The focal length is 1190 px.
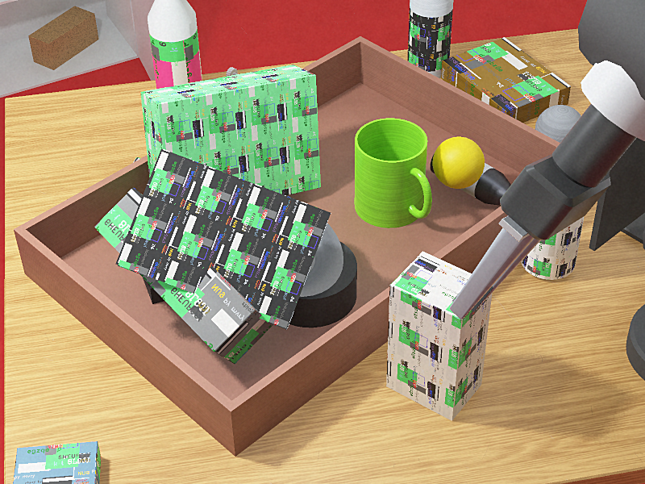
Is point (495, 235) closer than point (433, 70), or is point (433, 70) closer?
point (495, 235)

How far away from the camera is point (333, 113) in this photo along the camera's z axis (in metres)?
1.726

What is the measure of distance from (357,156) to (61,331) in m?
0.422

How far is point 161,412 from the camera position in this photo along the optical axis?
4.334 ft

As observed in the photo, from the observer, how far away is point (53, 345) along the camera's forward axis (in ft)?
4.587

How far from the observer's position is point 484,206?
5.143 feet

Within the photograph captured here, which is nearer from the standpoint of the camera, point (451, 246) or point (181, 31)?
point (451, 246)

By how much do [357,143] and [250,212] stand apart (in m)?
0.220

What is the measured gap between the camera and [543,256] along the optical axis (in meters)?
1.439

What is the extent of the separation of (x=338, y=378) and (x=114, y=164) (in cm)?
50.1

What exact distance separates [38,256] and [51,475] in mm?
302

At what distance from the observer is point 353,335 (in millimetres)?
1330

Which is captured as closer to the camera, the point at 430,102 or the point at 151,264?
the point at 151,264

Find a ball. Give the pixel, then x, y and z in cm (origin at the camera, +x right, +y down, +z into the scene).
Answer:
(458, 162), at (17.1, -10.0, 149.7)

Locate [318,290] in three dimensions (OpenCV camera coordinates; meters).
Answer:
(-0.004, 0.057, 1.379)

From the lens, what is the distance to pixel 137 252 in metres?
1.324

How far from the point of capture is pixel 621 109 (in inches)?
36.83

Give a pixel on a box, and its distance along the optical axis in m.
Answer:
[434, 337], 1.240 m

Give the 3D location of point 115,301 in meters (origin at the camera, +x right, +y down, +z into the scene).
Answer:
(-0.252, 0.072, 1.447)
